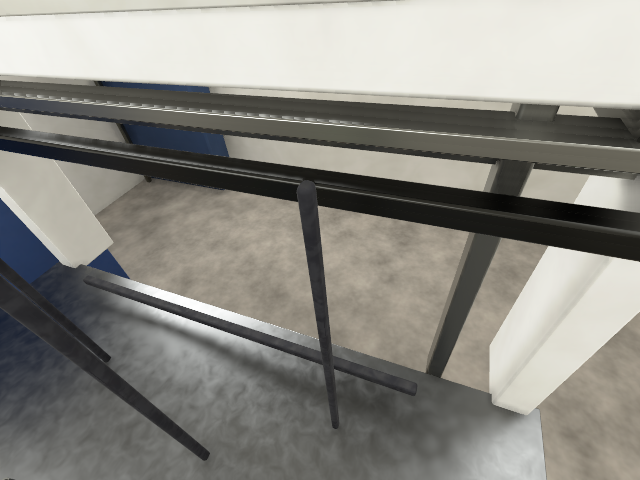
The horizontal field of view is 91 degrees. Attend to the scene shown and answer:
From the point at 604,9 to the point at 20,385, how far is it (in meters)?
2.129

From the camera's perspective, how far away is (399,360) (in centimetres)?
221.6

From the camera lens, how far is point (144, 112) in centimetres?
76.6

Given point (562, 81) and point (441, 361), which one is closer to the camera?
point (562, 81)

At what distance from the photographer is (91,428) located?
3.955 ft

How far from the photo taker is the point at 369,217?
3.381 meters

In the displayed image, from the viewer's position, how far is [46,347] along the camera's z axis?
1.481 metres

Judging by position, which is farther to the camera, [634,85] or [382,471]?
[382,471]

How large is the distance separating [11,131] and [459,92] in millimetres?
1361

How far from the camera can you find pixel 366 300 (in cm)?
260.5

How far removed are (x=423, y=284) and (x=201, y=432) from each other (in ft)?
6.687

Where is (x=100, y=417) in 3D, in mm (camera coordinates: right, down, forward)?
(-861, 696, 1232)

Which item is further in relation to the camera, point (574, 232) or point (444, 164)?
point (444, 164)

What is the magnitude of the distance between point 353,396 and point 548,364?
2.173ft

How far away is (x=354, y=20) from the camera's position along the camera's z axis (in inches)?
20.94

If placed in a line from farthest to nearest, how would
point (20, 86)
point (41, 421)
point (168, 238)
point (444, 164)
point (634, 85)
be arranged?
point (168, 238), point (444, 164), point (41, 421), point (20, 86), point (634, 85)

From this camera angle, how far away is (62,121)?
3.289 metres

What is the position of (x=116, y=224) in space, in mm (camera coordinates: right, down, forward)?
(-2352, -179, 3632)

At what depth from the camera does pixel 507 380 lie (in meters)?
1.050

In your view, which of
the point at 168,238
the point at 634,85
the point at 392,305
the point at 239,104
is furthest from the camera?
the point at 168,238

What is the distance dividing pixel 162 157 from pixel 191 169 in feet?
0.350

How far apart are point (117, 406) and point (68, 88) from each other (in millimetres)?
1164

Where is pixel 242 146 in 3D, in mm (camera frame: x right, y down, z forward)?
(-943, -1137, 3823)
